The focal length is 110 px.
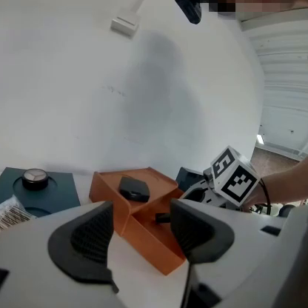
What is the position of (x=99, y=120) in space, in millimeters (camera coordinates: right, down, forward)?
(-179, -112, 332)

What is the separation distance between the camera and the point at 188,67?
44.3cm

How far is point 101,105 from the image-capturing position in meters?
0.321

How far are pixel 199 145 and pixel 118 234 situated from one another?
23.20 inches

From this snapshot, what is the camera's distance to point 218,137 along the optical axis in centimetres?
72.2

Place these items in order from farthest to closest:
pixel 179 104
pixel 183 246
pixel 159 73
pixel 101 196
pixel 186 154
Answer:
pixel 186 154, pixel 179 104, pixel 159 73, pixel 101 196, pixel 183 246

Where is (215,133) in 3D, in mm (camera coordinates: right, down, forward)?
(398, -127, 685)

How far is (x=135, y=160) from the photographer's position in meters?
0.448

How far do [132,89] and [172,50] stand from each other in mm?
272

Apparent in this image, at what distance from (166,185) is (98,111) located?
13.04 inches

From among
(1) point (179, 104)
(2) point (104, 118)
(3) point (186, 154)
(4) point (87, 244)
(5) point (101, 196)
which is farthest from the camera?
(3) point (186, 154)

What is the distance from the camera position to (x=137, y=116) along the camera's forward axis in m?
0.397

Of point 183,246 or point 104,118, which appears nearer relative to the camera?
point 183,246

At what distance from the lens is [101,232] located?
3.33 inches

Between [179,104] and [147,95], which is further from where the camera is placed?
[179,104]

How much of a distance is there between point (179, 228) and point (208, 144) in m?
0.673

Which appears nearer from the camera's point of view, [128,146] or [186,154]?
[128,146]

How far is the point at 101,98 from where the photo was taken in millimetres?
314

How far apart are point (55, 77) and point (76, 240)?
1.359 feet

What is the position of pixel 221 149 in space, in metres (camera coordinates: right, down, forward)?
(0.508, -0.031, 0.787)

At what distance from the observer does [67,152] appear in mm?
306

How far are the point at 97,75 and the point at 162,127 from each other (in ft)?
1.033

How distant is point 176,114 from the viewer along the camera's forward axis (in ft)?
1.594
